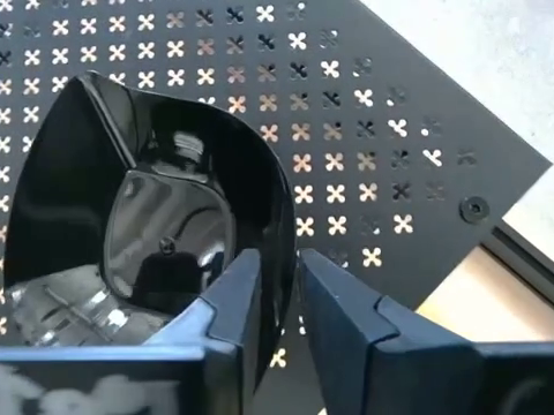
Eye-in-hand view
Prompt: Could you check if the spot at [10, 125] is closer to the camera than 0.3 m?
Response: yes

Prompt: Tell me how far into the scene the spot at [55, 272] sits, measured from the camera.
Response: 0.118 m

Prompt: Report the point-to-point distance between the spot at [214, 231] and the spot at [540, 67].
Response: 1.417 m

